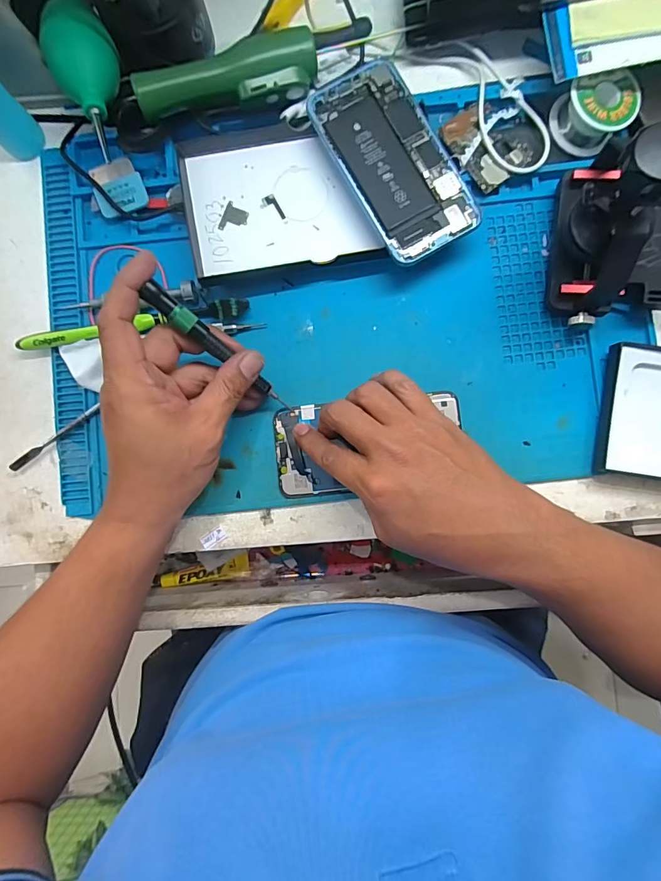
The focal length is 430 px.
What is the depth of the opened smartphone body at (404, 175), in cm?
31.9
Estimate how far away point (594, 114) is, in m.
0.309
